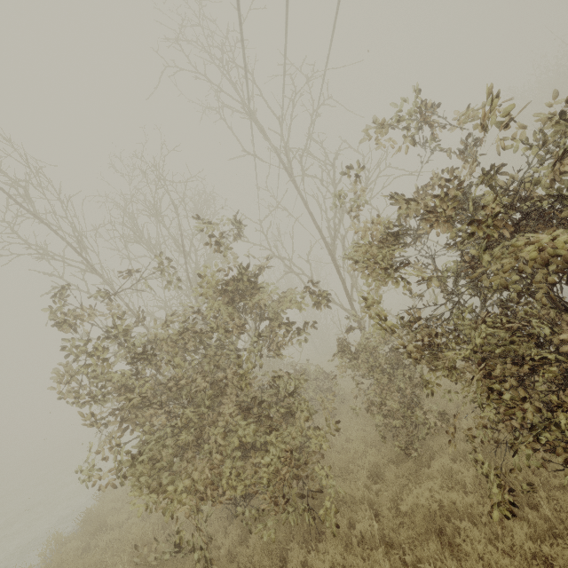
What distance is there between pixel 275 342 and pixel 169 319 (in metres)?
1.91

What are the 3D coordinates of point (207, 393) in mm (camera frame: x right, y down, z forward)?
(-1376, 1964, 5090)

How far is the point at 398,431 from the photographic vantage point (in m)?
6.71

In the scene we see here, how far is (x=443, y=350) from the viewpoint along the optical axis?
383 centimetres

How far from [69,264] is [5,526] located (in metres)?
15.1

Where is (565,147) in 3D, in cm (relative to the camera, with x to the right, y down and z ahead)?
(231, -112, 233)

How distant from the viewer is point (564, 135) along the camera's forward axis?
256cm

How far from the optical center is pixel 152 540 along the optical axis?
6051 millimetres

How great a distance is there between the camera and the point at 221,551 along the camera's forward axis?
5.15 meters

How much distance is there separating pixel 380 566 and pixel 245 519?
3322 millimetres

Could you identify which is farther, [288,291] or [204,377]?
[288,291]

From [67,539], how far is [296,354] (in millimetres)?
20128

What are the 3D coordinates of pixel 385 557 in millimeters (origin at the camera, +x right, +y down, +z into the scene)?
(1475, 3973, 4121)

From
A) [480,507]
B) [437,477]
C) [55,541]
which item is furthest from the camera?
[55,541]

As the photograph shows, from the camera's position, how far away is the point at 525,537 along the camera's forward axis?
3342 mm

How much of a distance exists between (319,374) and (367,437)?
110 inches

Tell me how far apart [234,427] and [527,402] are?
3.96m

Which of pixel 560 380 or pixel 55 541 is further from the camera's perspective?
pixel 55 541

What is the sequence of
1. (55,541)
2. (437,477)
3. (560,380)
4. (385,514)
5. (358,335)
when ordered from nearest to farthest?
(560,380)
(385,514)
(437,477)
(55,541)
(358,335)

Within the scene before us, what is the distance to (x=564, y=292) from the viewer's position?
14.4 metres

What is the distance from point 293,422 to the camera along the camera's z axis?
606 cm

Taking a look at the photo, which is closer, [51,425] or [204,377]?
[204,377]

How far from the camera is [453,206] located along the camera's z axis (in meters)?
2.82
